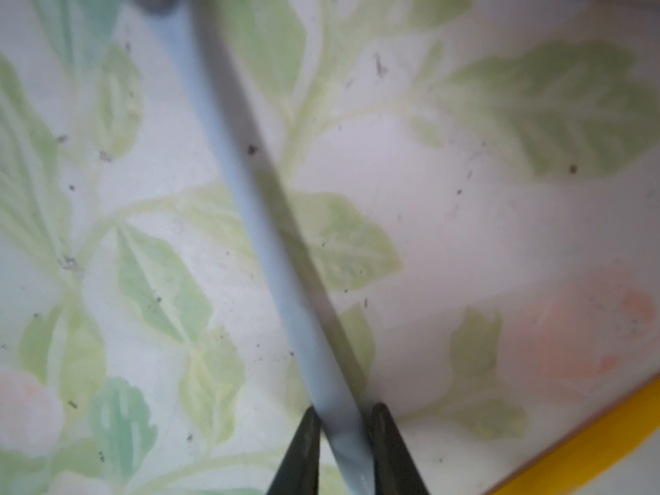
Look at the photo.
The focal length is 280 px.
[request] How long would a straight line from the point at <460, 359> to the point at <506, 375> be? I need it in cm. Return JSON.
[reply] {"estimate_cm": 1.7}
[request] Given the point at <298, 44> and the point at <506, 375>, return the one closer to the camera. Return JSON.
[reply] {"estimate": "point at <298, 44>"}
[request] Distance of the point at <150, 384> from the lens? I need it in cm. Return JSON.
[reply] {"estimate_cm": 9.6}
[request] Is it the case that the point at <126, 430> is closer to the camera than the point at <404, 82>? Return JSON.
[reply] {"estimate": false}
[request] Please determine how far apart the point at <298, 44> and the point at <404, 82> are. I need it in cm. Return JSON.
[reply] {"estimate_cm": 2.6}
